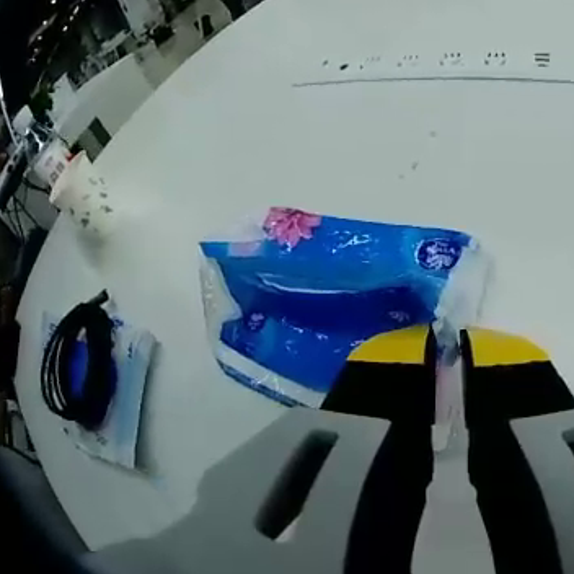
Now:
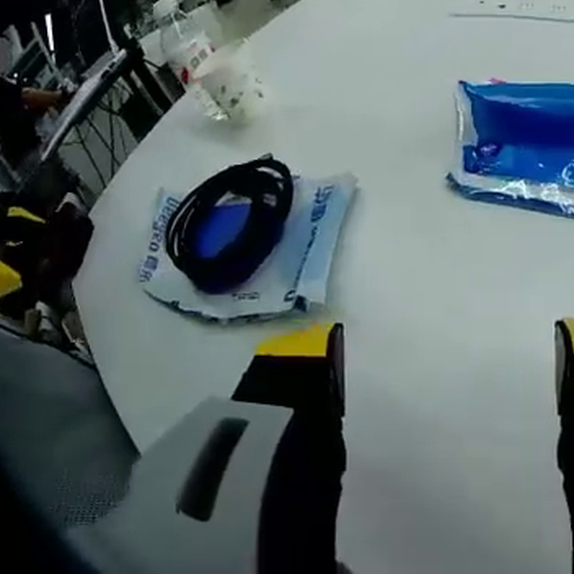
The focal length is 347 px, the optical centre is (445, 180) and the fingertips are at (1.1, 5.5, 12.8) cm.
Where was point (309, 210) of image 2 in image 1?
[128, 362]
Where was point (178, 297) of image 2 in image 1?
[67, 426]
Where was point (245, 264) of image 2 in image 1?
[96, 408]
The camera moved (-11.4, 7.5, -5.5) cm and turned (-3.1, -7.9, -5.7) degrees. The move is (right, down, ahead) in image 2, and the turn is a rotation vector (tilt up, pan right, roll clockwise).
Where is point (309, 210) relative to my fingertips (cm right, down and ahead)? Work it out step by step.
In image 1: (128, 362)
Lens distortion: too large to triangulate
Estimated depth ≈ 22.1 cm
Right of the camera ≈ -9.2 cm
Down from the camera ≈ 2.0 cm
From the fingertips = (right, down, depth) - fingertips = (-9.2, 2.0, 22.1) - (1.1, 5.5, 12.8) = (-10.3, -3.5, 9.3) cm
Is that point where the fingertips would close? no
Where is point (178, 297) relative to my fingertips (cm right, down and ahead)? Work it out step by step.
In image 1: (67, 426)
Lens distortion: too large to triangulate
Estimated depth ≈ 18.7 cm
Right of the camera ≈ -19.6 cm
Down from the camera ≈ 8.6 cm
From the fingertips = (right, down, depth) - fingertips = (-19.6, 8.6, 18.7) - (1.1, 5.5, 12.8) = (-20.7, 3.1, 5.9) cm
Is that point where the fingertips would close? no
